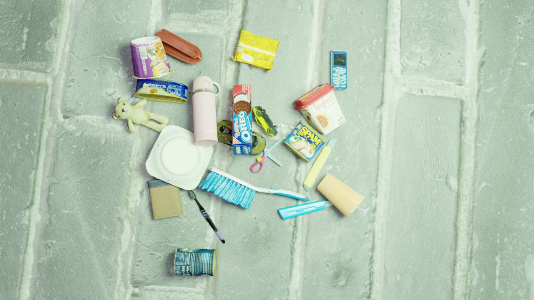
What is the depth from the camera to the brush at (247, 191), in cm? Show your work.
Opposite edges: (210, 170), (309, 200)
True span across the line of sight ≈ 30.1 cm
Span in pixels = sqrt((309 - 210)^2 + (200 - 170)^2) = 103 px
Focal length ≈ 380 px
Depth = focal length * true span / span in pixels = 380 * 30.1 / 103 = 111.0 cm
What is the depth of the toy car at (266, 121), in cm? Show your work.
Opposite edges: (254, 106), (274, 136)
True span across the line of sight ≈ 10.6 cm
Span in pixels = sqrt((274 - 254)^2 + (136 - 106)^2) = 36 px
Depth = focal length * true span / span in pixels = 380 * 10.6 / 36 = 111.9 cm
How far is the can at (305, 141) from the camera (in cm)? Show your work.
Opposite edges: (292, 130), (318, 151)
True span across the line of sight ≈ 9.7 cm
Span in pixels = sqrt((318 - 292)^2 + (151 - 130)^2) = 33 px
Depth = focal length * true span / span in pixels = 380 * 9.7 / 33 = 111.7 cm
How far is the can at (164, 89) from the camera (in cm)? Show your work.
Opposite edges: (135, 88), (187, 93)
True span across the line of sight ≈ 15.2 cm
Span in pixels = sqrt((187 - 135)^2 + (93 - 88)^2) = 52 px
Depth = focal length * true span / span in pixels = 380 * 15.2 / 52 = 111.1 cm
